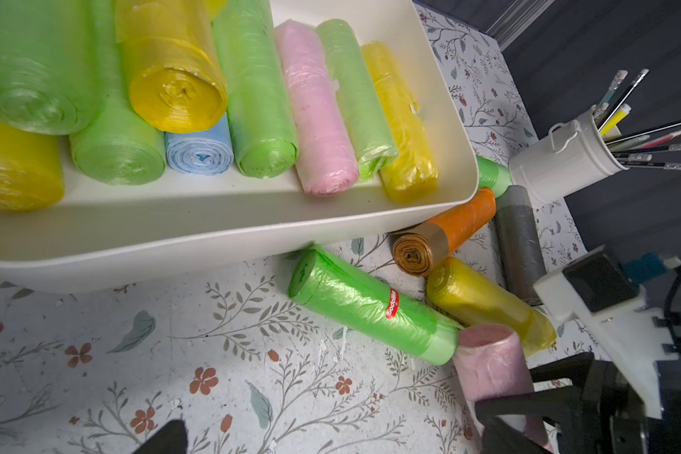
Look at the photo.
Input: Along the tool's pointing axis, how far past the tip is the yellow roll at [481, 298]? In centimetres, please. No need to be exact.
Output: Approx. 18 centimeters
Input: left or right of the gripper, the yellow roll at [481, 298]?
Output: Right
